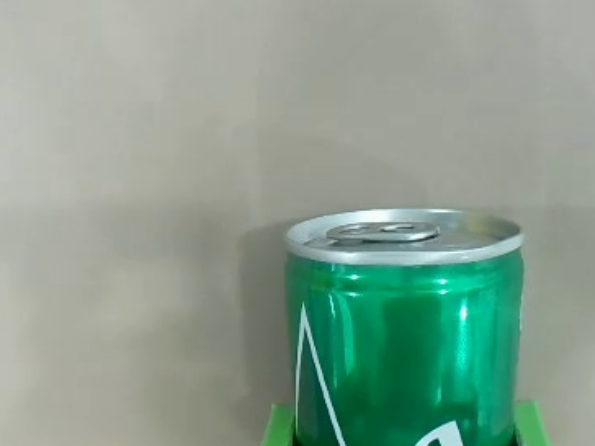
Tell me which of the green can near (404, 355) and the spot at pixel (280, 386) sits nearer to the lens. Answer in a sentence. The nearer one is the green can near (404, 355).
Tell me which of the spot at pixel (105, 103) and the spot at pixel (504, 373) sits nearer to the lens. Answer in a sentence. The nearer one is the spot at pixel (504, 373).
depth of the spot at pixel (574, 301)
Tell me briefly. Depth: 14.7 centimeters.
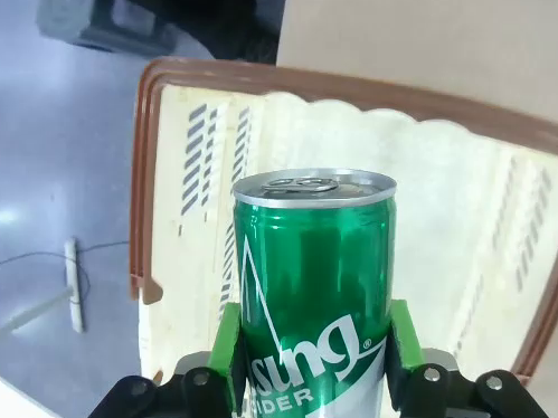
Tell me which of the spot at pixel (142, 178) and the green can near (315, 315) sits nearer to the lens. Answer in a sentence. The nearer one is the green can near (315, 315).
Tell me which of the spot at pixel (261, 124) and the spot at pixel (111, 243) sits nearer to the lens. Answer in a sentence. The nearer one is the spot at pixel (261, 124).
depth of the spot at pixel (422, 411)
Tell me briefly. Depth: 8.3 centimeters.
